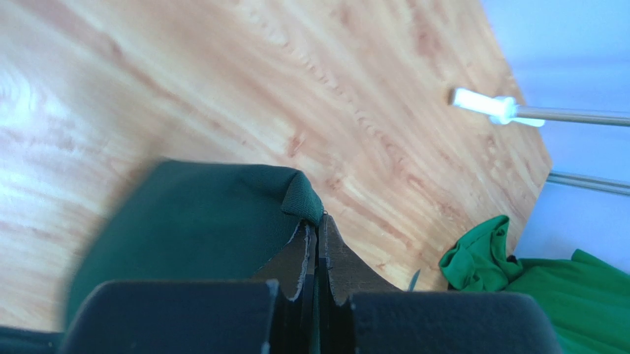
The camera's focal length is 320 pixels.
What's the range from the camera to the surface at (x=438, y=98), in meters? approximately 0.561 m
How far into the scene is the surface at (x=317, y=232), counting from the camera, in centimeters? approximately 11.8 cm
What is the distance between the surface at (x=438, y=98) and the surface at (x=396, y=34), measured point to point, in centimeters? approximately 14.7 cm
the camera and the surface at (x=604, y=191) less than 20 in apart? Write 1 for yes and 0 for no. 0
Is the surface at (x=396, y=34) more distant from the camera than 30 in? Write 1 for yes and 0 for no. 0
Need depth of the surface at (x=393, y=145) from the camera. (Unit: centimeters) approximately 51.8 cm
